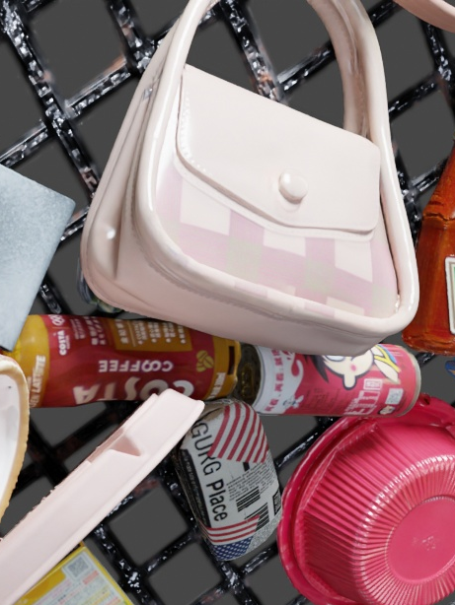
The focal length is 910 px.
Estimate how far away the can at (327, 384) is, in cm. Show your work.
Endpoints: (236, 381), (421, 380)
Actual span: about 13.0 cm
Span in pixels = sqrt((421 - 236)^2 + (381 - 380)^2) = 185 px
Distance from the camera = focal length * actual span / span in pixels = 910 * 13.0 / 185 = 63.9 cm
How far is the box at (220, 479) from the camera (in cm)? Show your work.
Endpoints: (206, 403), (256, 549)
Actual span: about 10.7 cm
Span in pixels = sqrt((256 - 206)^2 + (549 - 403)^2) = 154 px
Distance from the camera = focal length * actual span / span in pixels = 910 * 10.7 / 154 = 63.2 cm
